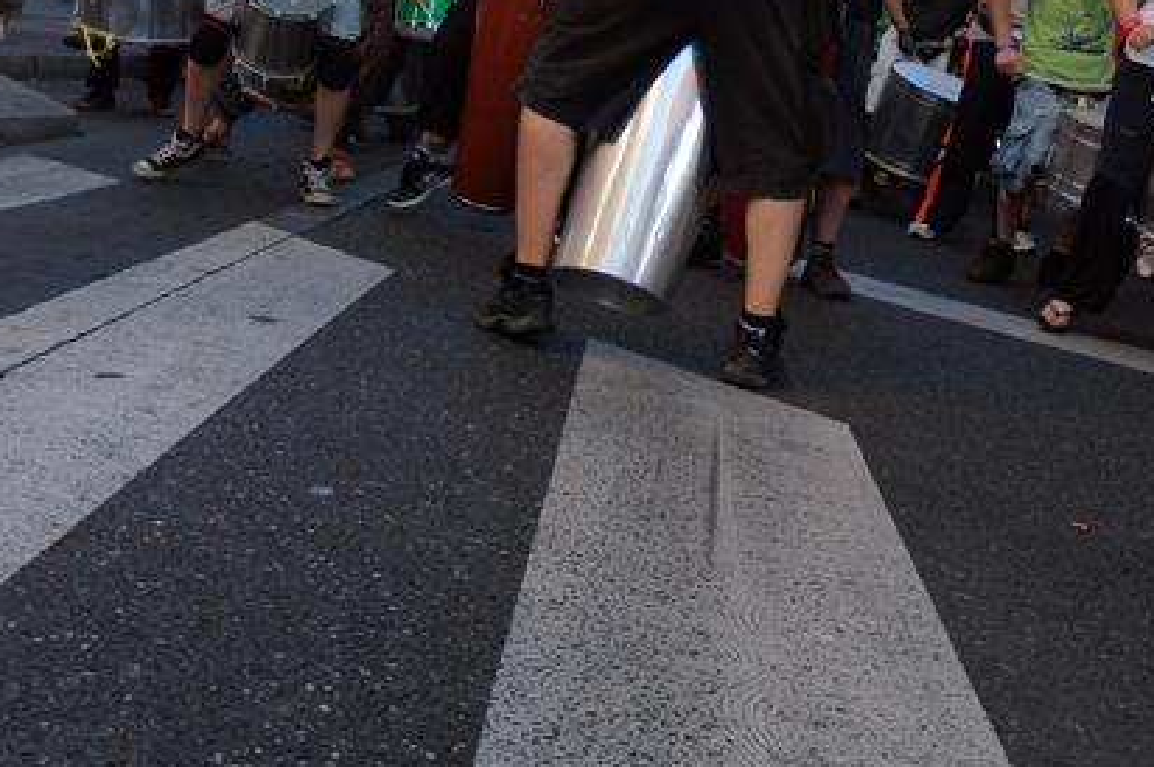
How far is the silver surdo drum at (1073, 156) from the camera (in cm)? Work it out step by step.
Opposite edges: (1088, 104), (1058, 209)
Real size ~ 39.7 cm
Size in the image = sqrt((1088 - 1058)**2 + (209 - 104)**2) = 109 px
Focal length ~ 2140 px
Distance = focal length * real size / size in the image = 2140 * 39.7 / 109 = 779.4 cm
